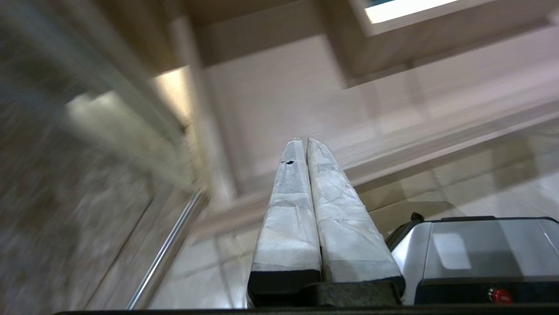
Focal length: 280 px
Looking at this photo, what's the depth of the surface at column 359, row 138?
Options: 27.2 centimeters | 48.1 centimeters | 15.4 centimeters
48.1 centimeters
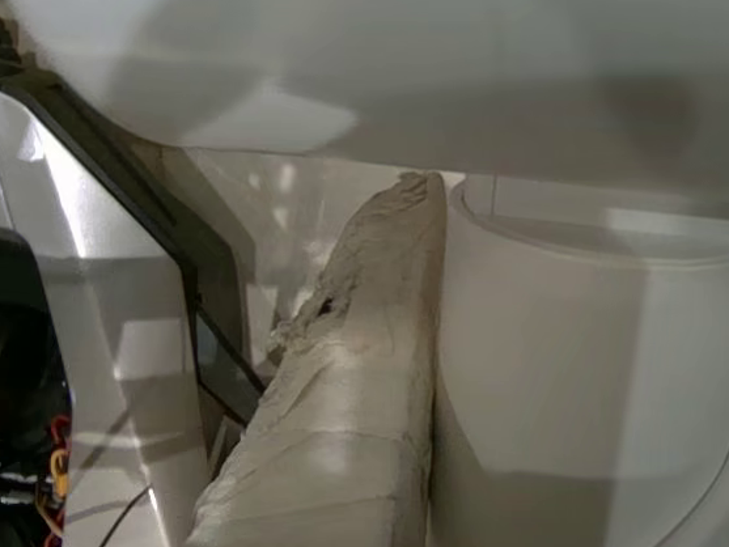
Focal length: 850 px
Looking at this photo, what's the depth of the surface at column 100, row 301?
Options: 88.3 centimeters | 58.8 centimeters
58.8 centimeters
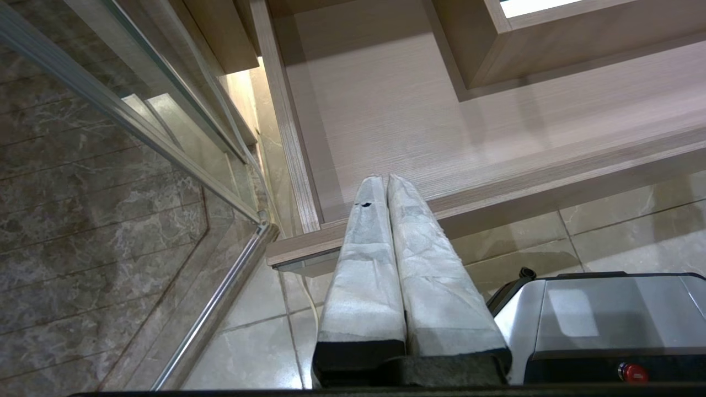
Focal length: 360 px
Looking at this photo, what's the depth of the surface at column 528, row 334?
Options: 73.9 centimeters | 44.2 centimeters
44.2 centimeters
